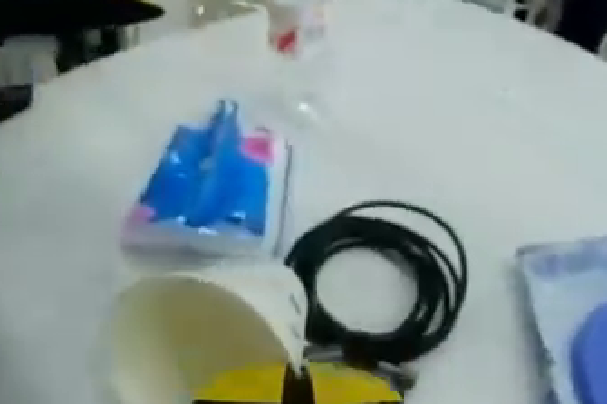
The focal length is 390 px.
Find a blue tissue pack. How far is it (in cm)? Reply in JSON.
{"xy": [212, 198], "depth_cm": 24.2}
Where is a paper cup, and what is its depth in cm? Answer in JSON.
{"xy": [182, 328], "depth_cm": 11.5}
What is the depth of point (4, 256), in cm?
22.8
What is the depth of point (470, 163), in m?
0.319
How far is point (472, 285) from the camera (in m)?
0.223
